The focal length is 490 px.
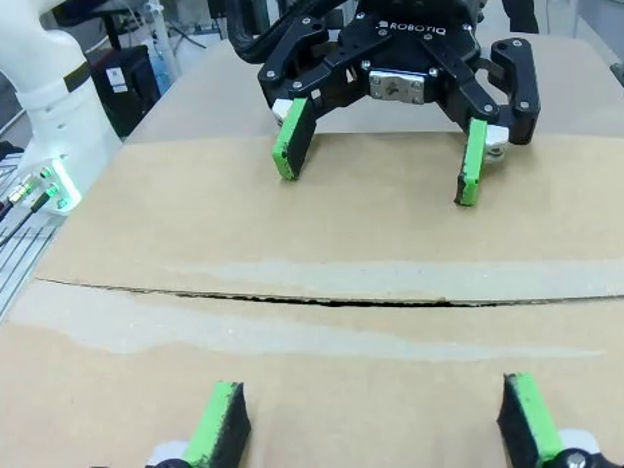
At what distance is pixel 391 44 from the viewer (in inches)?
12.11

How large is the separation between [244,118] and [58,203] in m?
0.348

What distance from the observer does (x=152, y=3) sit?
1992 millimetres

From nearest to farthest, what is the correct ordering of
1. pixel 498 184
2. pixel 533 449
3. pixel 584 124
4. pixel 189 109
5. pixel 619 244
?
pixel 533 449 → pixel 619 244 → pixel 498 184 → pixel 584 124 → pixel 189 109

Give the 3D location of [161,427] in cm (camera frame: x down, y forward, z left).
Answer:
(9.6, 22.4, 7.7)

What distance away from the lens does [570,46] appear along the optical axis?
1.972 feet

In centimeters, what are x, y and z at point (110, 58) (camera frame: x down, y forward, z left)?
(-79.4, 199.5, 92.6)

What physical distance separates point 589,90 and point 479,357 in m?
0.428

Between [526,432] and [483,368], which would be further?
[483,368]

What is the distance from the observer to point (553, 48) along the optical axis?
59.5cm

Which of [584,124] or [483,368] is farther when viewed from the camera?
[584,124]

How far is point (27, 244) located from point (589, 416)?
2.386 feet

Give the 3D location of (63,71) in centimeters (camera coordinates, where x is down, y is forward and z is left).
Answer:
(-21.5, 57.0, 33.5)

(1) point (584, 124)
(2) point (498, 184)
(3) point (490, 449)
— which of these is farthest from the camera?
(1) point (584, 124)

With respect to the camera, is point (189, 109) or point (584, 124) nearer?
point (584, 124)

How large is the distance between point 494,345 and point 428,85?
0.549 feet

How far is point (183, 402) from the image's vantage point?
234 mm

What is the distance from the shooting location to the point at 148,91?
209.7 centimetres

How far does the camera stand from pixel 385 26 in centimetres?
31.2

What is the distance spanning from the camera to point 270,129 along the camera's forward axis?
0.508 metres

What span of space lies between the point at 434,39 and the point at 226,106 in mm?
324

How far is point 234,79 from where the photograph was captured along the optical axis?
620 millimetres

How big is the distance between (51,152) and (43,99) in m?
0.083
